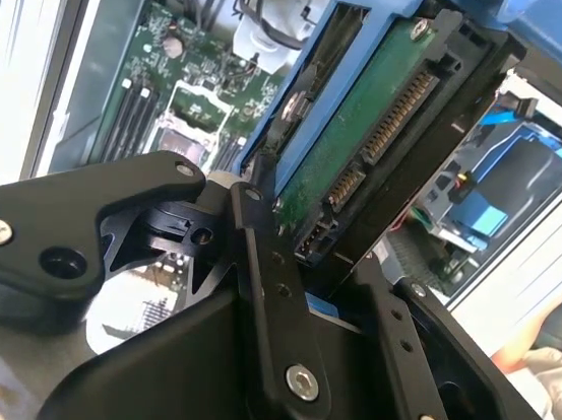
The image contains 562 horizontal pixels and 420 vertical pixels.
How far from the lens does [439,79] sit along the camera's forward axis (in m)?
0.09

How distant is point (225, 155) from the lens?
1.606ft

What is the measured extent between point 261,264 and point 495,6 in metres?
0.08

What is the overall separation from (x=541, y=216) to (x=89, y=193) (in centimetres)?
39.4

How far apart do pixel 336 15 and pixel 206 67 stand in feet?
1.01

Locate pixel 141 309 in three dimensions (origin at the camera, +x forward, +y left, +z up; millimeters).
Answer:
(632, 218, -157)

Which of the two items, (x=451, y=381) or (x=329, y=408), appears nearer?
(x=329, y=408)

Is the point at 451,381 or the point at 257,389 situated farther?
the point at 451,381

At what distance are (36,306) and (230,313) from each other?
3.5cm

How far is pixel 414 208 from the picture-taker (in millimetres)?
460

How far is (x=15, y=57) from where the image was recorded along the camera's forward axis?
1.519 ft

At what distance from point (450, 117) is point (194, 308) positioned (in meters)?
0.07

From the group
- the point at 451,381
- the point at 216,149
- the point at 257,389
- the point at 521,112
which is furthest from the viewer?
the point at 216,149

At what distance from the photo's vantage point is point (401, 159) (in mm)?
101

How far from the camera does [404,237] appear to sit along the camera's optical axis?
1.581 feet

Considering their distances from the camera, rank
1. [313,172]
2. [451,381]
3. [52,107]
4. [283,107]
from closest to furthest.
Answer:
[451,381] < [313,172] < [283,107] < [52,107]

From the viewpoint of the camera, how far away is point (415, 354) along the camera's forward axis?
0.09m

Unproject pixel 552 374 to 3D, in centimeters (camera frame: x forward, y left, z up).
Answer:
(92.8, -62.5, -38.0)

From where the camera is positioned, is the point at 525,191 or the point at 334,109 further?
the point at 525,191

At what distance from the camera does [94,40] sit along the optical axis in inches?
12.10

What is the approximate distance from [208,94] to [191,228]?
1.241ft

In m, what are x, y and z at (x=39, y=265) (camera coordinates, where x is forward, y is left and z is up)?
(0.064, 0.039, -0.009)

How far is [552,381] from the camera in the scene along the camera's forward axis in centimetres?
90.7
